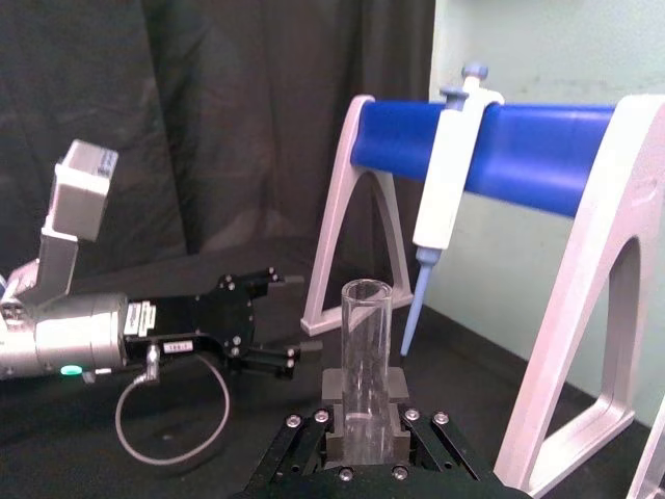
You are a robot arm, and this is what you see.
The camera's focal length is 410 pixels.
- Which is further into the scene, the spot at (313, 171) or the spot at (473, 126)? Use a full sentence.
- Seen from the camera, of the spot at (313, 171) and the spot at (473, 126) the further one is the spot at (313, 171).
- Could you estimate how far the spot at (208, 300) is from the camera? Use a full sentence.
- The z-distance from the camera to the spot at (208, 300) is 33.8 centimeters.
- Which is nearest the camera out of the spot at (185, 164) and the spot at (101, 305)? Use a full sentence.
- Of the spot at (185, 164) and the spot at (101, 305), nearest the camera position is the spot at (101, 305).
